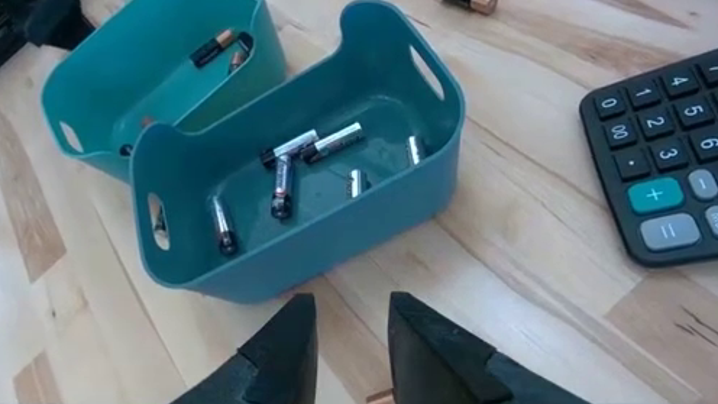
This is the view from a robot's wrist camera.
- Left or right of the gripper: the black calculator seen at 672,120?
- Right.
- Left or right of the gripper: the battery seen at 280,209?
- Left.
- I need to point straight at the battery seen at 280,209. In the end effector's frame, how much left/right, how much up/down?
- Left: 1.1 inches; down: 1.8 inches.
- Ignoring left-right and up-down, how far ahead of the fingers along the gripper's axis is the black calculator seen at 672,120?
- About 6.4 inches.
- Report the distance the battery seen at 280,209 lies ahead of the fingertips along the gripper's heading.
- About 9.1 inches.
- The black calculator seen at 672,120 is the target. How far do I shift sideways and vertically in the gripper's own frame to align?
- Right: 7.5 inches; up: 1.0 inches.
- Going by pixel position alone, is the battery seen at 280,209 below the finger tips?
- No.
